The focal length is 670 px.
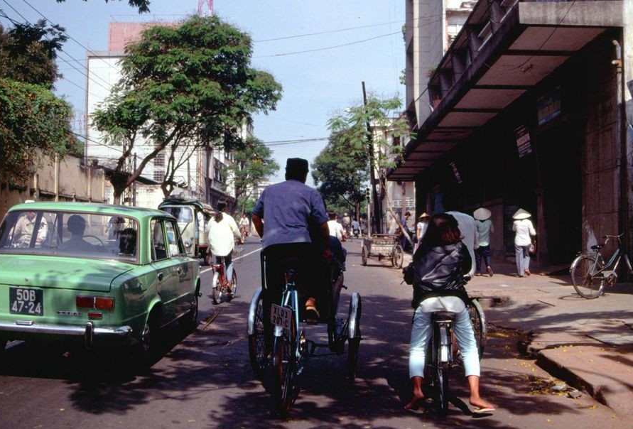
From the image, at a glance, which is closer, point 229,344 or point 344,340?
point 344,340

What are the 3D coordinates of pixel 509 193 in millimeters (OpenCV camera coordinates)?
(6547, -711, 22775)

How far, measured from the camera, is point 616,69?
45.2ft

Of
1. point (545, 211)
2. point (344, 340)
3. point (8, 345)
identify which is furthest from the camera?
point (545, 211)

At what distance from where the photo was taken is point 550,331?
342 inches

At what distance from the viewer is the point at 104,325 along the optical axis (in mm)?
5534

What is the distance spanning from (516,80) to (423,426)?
15418 mm

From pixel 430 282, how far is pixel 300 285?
3.54 feet

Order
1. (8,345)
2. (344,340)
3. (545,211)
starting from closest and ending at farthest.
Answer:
(344,340)
(8,345)
(545,211)

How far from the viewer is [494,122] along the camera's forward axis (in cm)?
2349

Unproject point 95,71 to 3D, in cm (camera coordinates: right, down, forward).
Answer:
(-1910, -1237, 5762)

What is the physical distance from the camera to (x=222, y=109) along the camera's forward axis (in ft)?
99.9

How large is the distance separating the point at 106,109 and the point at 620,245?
82.1 feet

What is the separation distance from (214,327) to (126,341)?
3.59 m

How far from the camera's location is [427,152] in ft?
103

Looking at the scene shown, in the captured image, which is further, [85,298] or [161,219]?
[161,219]

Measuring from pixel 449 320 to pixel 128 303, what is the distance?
2.72 metres

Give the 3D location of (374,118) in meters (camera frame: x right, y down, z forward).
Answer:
(2.28, -3.74, 26.19)

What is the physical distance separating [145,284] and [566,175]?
51.0 ft

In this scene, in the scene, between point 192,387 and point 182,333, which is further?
point 182,333

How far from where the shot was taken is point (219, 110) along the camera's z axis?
30.5 m

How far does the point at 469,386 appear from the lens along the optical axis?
5.10m

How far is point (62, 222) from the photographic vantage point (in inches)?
258
